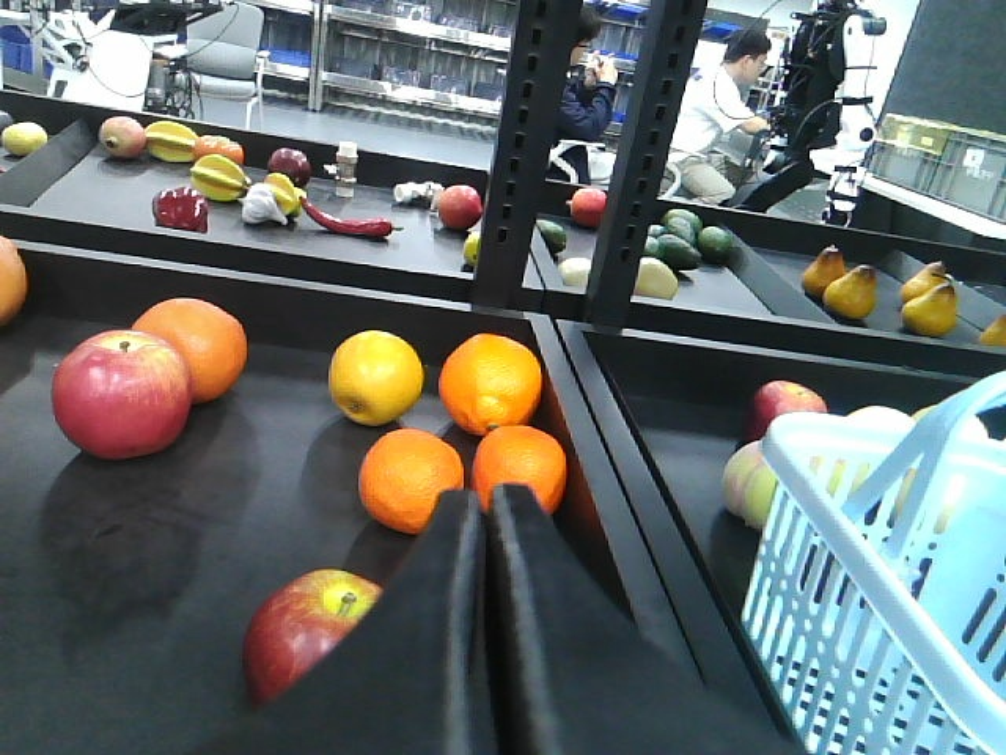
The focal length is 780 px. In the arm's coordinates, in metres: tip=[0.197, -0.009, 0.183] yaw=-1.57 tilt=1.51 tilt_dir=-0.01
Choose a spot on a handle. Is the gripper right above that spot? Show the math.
Handle: at (940, 425)
Where the gripper would land: below the image
Gap right in the image: about 0.219 m
Gap up in the image: about 0.197 m
Image right, in the arm's axes = (cos(yaw), sin(yaw)) = (cos(-1.57), sin(-1.57)) = (0.001, -1.000)
Image up, in the arm's axes = (-sin(yaw), cos(yaw)) = (1.000, 0.001)
Move = gap right * image right + gap up * image up = 0.219 * (0.001, -1.000) + 0.197 * (1.000, 0.001) = (0.197, -0.219) m
New position = tip + move = (0.197, -0.009) + (0.197, -0.219) = (0.394, -0.228) m
Length of the move = sqrt(0.197^2 + (-0.219)^2) = 0.295 m
Lined up (within 0.02 m)? 0.295 >= 0.02, so no
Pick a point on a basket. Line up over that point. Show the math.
Basket: at (874, 617)
Where the gripper would land: below the image
Gap right in the image: about 0.222 m
Gap up in the image: about 0.182 m
Image right, in the arm's axes = (cos(yaw), sin(yaw)) = (cos(-1.57), sin(-1.57)) = (0.001, -1.000)
Image up, in the arm's axes = (-sin(yaw), cos(yaw)) = (1.000, 0.001)
Move = gap right * image right + gap up * image up = 0.222 * (0.001, -1.000) + 0.182 * (1.000, 0.001) = (0.182, -0.222) m
New position = tip + move = (0.197, -0.009) + (0.182, -0.222) = (0.379, -0.231) m
Length of the move = sqrt(0.182^2 + (-0.222)^2) = 0.287 m
Lined up before the move (within 0.02 m)? 0.287 >= 0.02, so no
